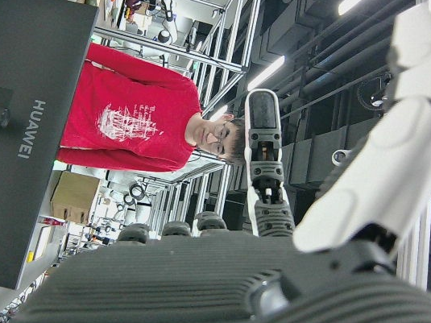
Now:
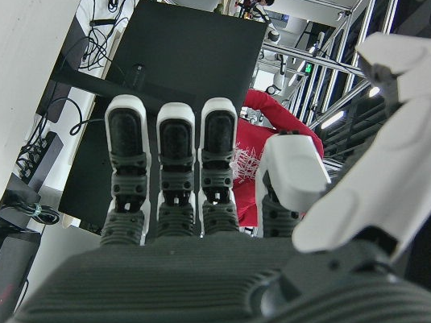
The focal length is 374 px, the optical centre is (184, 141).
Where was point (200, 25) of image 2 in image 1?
[17, 8]
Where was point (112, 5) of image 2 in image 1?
out of view
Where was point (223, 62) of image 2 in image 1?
[44, 51]
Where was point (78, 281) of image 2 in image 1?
on the gripper
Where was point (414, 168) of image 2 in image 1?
moved
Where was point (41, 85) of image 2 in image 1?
out of view
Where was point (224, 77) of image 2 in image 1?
[46, 68]
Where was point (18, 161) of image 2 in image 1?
out of view
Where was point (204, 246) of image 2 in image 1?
on the gripper
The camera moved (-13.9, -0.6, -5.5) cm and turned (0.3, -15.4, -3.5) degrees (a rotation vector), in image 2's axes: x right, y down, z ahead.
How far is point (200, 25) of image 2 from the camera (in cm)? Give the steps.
Same point in image 1: (17, 8)
Lens distortion: small
Corrected for the turn = (17, 8) rotated by (-0.3, 15.4, 3.5) degrees = (135, 14)
Shift in x = 135 - 200 = -65 px
Pixels from centre = 135 - 184 = -49 px
Depth = (focal length * move right - pixels from centre * move ahead) / shift = (374 * (-13.9) - (-49) * (-5.5)) / (-65) = (-5198.6 - 269.5) / (-65) = -5468.1 / (-65) = 84.1 cm
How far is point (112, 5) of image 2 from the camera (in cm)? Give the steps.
Same point in image 1: out of view, so can't triangulate
Estimated depth: about 101.3 cm
